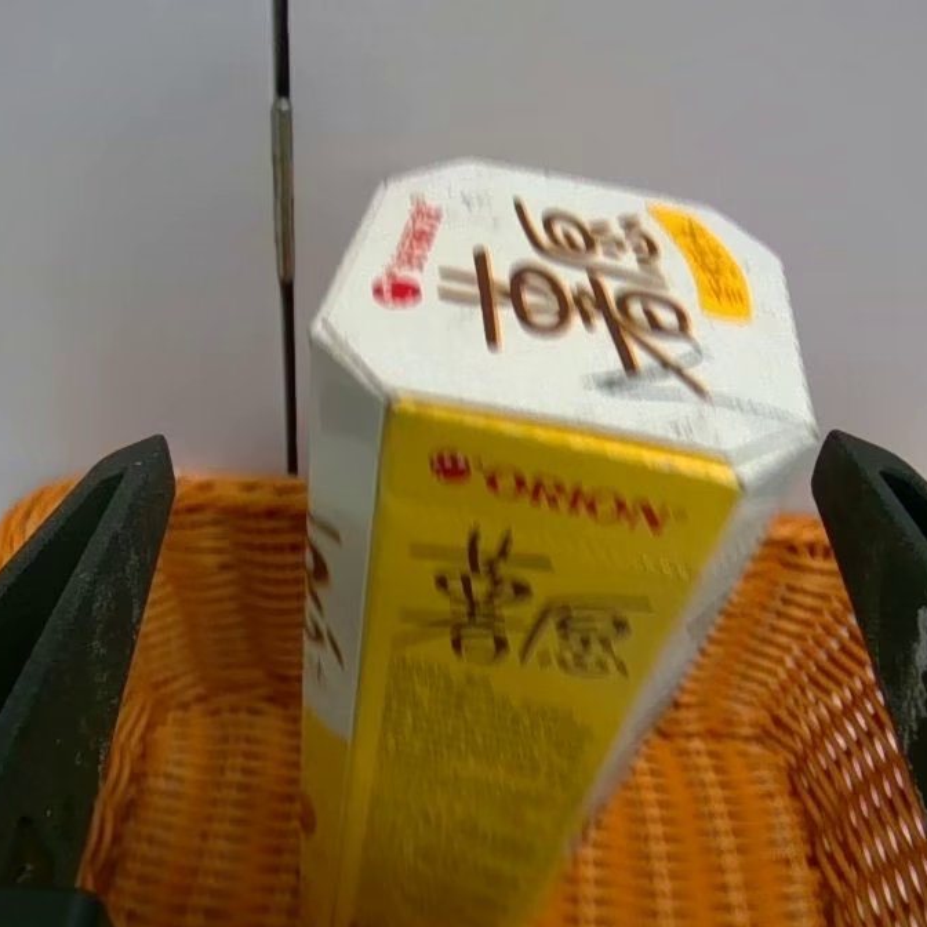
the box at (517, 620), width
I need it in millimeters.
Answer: 59 millimeters
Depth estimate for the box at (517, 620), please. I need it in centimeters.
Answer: 12.1 centimeters
